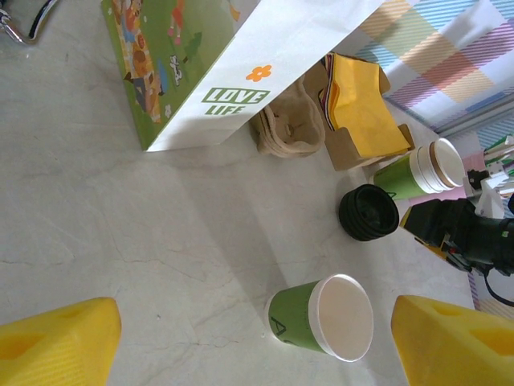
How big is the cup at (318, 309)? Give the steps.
True size ≈ 12.3 cm
Endpoints: (272, 295), (373, 326)
Size in pixels = √((373 - 272)² + (326 - 295)²) = 106 px
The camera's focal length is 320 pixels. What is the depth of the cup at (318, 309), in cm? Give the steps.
Depth = focal length × true size / size in pixels = 320 × 12.3 / 106 = 37.1 cm
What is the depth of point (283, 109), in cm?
48.9
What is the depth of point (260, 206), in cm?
45.3
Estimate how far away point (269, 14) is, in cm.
21.2
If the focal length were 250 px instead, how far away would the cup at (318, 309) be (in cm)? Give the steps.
Depth = focal length × true size / size in pixels = 250 × 12.3 / 106 = 29.0 cm
